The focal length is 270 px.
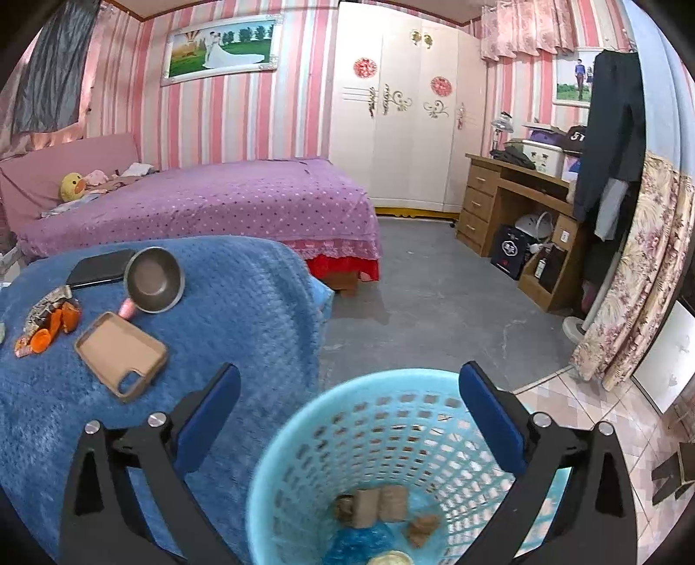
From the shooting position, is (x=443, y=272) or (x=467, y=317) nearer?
(x=467, y=317)

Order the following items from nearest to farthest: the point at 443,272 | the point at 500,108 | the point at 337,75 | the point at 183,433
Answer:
the point at 183,433 < the point at 443,272 < the point at 337,75 < the point at 500,108

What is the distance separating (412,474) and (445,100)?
274.4cm

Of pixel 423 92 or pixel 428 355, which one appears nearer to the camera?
pixel 428 355

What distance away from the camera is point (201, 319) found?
256 mm

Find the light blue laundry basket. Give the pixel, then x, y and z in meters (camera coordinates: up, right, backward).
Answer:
[303,435], at (-0.112, -0.033, -0.176)

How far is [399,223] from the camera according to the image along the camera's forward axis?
92.31 inches

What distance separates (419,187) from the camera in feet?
7.814

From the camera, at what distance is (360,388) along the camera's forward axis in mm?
212

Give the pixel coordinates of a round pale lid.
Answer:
[391, 558]

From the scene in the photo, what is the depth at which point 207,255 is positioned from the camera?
0.369m

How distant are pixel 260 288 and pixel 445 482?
354mm

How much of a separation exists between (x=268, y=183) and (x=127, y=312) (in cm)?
89.2

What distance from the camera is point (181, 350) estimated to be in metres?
0.217

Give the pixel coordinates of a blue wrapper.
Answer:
(361, 539)

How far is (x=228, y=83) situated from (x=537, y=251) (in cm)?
313.7

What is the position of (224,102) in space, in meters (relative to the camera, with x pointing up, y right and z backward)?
(1.904, -1.289, -2.089)

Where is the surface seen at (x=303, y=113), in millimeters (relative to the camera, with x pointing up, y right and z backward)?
(1786, -465, -2352)

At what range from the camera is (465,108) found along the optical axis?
6.666 feet

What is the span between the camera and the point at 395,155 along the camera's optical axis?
219.2cm
